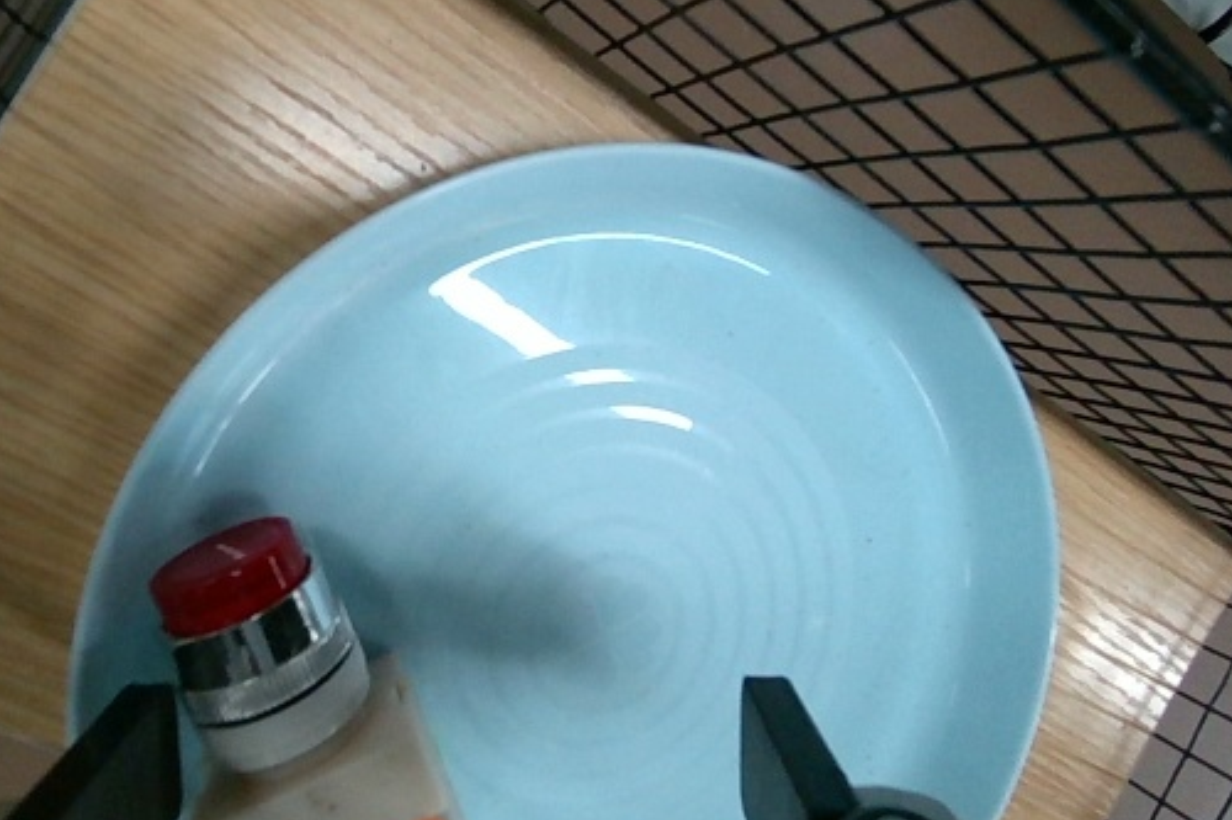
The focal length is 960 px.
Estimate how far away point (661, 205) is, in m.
0.167
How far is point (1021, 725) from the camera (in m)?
0.196
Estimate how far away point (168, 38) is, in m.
0.154
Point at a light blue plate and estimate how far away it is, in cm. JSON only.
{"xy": [629, 429], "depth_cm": 18.1}
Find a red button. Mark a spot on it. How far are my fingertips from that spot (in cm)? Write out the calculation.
Where the fingertips would meet: pixel (465, 701), depth: about 16.4 cm
Red button: pixel (235, 574), depth: about 14.5 cm
Ahead = object depth - fingertip depth = 14.5 - 16.4 = -1.9 cm
Right of the fingertips: about -3.4 cm
Down from the fingertips: about -2.7 cm
Total distance = sqrt(ahead^2 + right^2 + down^2) = sqrt((-1.9)^2 + (-3.4)^2 + (-2.7)^2) = 4.7 cm
